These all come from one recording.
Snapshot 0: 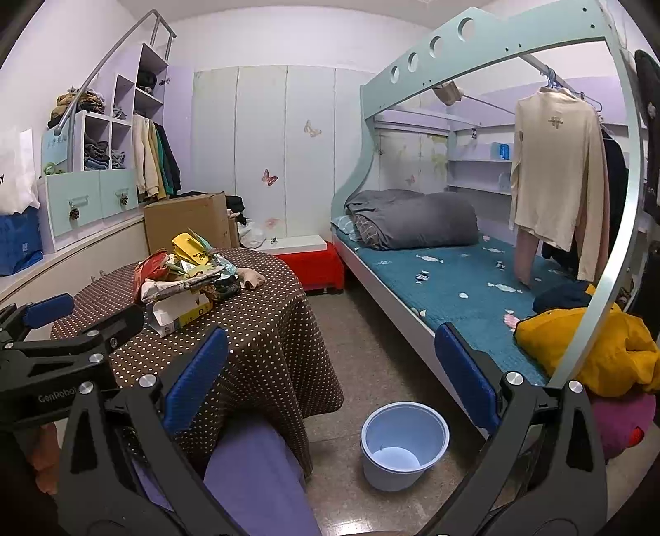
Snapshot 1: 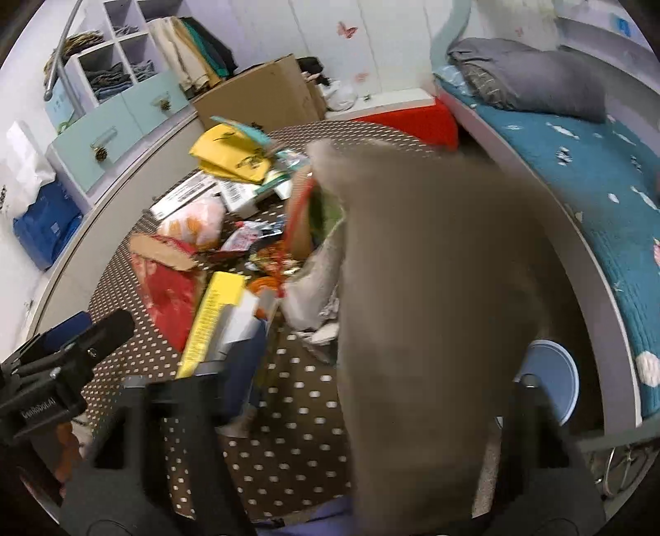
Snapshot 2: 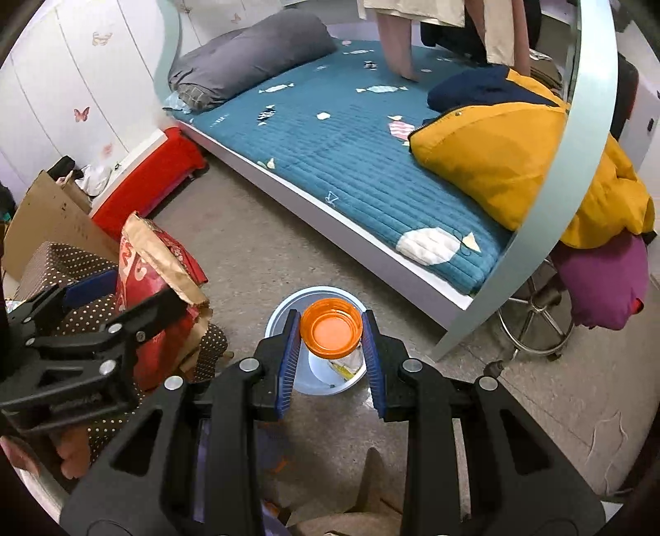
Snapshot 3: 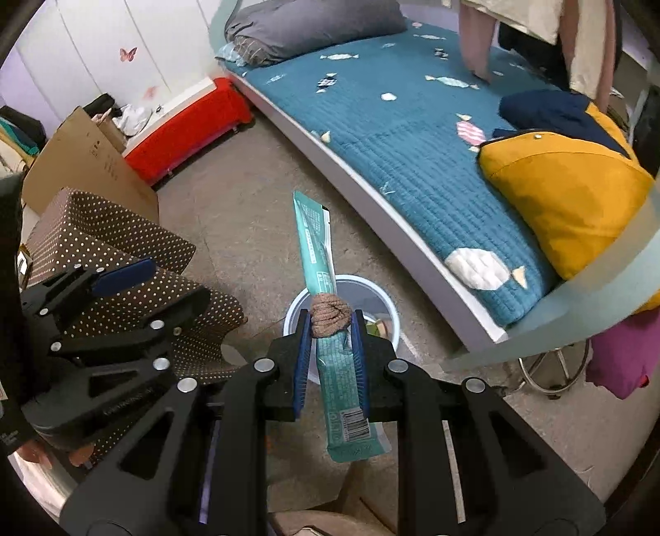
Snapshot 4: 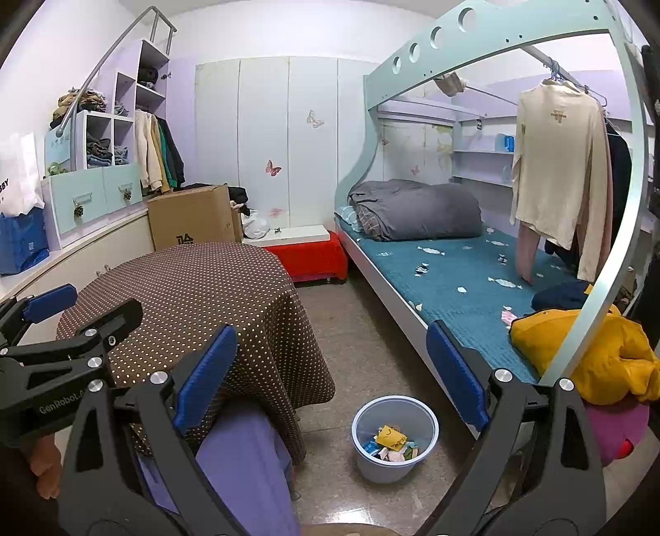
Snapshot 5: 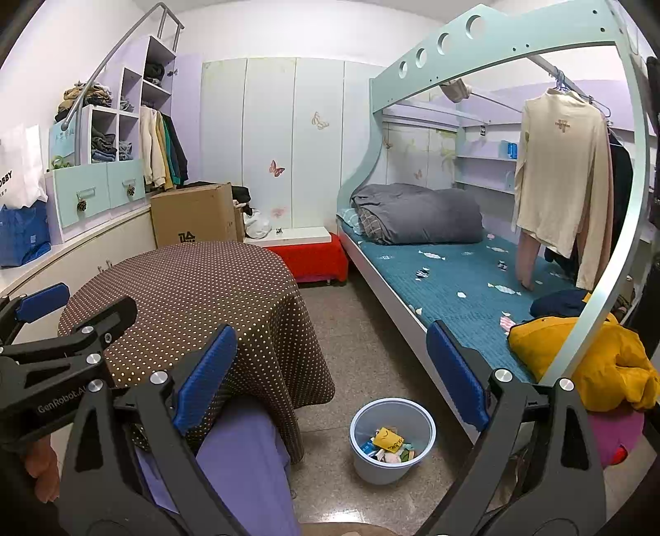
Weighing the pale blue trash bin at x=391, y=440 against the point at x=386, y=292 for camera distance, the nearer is the pale blue trash bin at x=391, y=440.
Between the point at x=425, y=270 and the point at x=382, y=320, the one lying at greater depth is the point at x=382, y=320.
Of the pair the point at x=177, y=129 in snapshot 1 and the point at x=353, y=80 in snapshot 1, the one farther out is the point at x=353, y=80 in snapshot 1.
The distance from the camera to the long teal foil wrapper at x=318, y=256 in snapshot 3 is 0.4 feet.
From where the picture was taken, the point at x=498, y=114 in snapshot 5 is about 4.9 feet away.
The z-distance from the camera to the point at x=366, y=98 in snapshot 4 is 5.9 feet.
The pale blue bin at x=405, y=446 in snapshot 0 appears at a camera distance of 2.2 feet.
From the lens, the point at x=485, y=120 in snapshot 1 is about 2.8 feet away.
